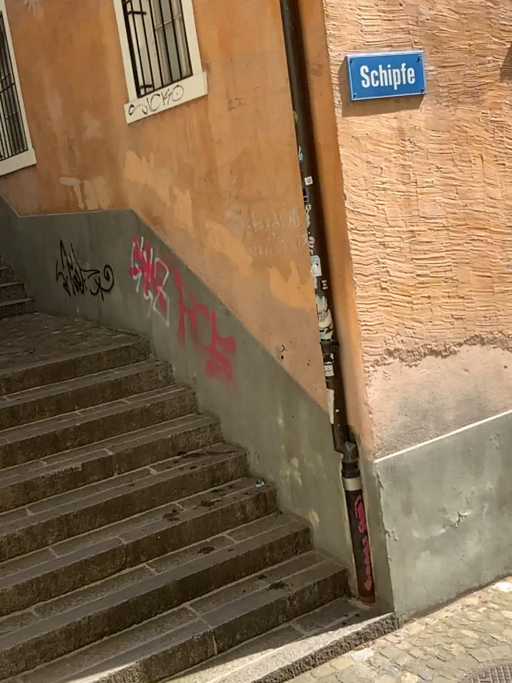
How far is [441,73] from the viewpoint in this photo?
4329 millimetres

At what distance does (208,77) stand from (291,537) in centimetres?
276

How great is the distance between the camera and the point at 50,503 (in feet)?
15.5

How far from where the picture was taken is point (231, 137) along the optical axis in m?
4.73

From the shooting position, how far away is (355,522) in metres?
4.43

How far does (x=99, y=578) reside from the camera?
4.37m

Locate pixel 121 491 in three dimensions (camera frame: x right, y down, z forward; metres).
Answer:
(-0.83, 0.93, 4.91)

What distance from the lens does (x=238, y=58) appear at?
14.8 ft

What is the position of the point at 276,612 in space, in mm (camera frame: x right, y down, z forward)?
(111, 1479, 4371)

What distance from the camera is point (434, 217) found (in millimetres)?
4377

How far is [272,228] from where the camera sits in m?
4.53

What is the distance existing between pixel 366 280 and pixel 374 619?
1.82 m

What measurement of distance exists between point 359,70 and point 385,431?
1853 mm

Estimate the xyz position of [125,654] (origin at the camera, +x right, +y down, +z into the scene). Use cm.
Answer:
(-65, 156, 396)

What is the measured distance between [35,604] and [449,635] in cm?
218

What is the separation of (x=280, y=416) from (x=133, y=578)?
4.13ft

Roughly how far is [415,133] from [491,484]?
6.77 ft

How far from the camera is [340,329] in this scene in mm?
4137
